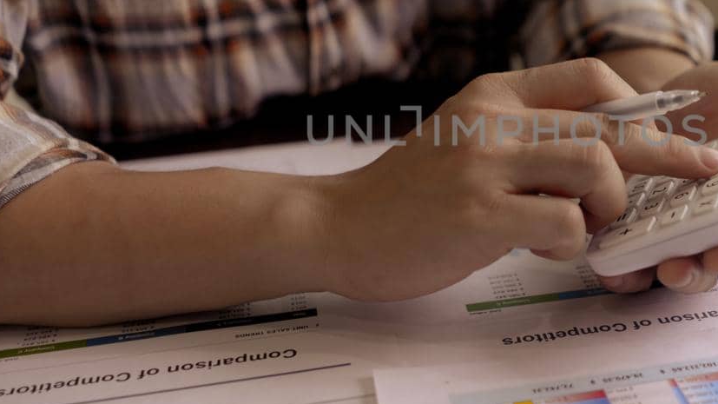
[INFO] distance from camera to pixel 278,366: 41.7 centimetres.
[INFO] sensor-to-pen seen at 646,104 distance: 45.3 centimetres.
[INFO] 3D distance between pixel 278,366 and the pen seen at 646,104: 18.5 centimetres.
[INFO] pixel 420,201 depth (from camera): 42.4 centimetres.
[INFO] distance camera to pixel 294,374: 41.2 centimetres.
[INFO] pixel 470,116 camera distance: 44.2 centimetres.
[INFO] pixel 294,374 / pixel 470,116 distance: 12.5 centimetres.
